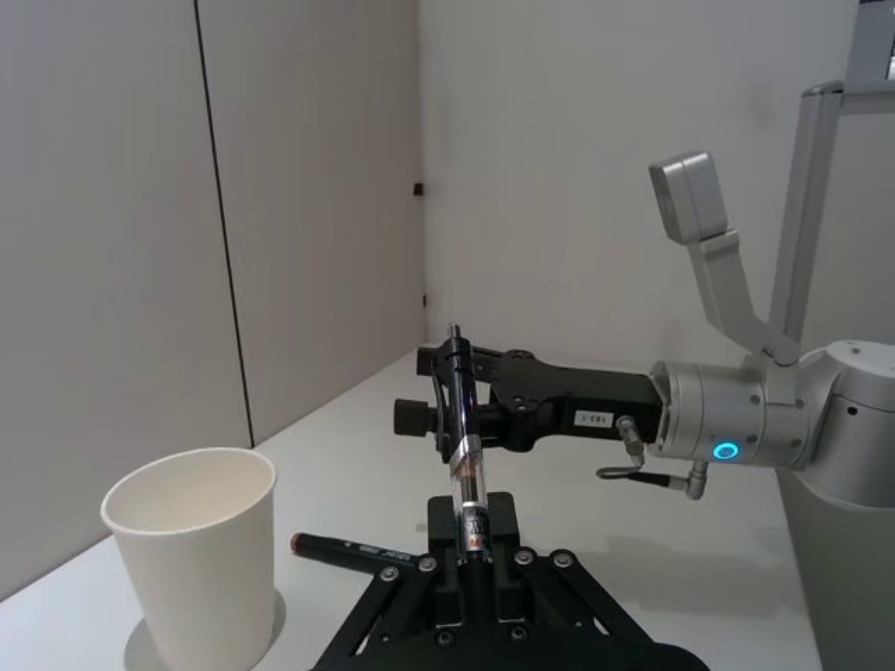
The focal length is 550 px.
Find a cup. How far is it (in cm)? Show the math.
Position in the image: (206, 534)
Edges: (123, 559), (273, 559)
Span in the image = 273 − 123 = 150 px
Actual span ≈ 7.6 cm
Depth = focal length × actual span ÷ span in the image = 550 × 7.6 ÷ 150 = 27.9 cm
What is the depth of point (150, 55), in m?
0.424
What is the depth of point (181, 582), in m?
0.276
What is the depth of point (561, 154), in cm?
75.2
